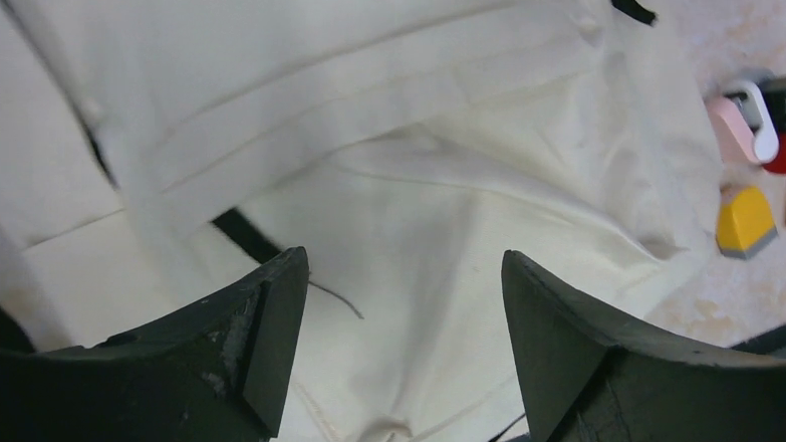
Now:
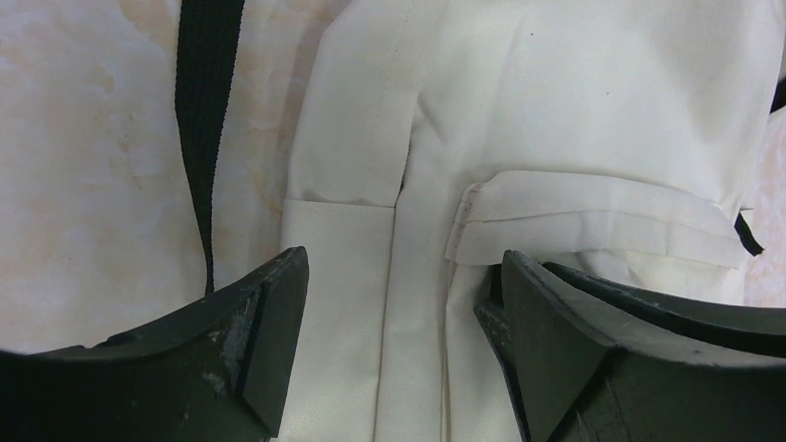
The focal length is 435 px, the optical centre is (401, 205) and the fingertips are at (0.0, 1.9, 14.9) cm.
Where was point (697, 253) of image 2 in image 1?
[512, 82]
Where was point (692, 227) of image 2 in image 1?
[488, 56]
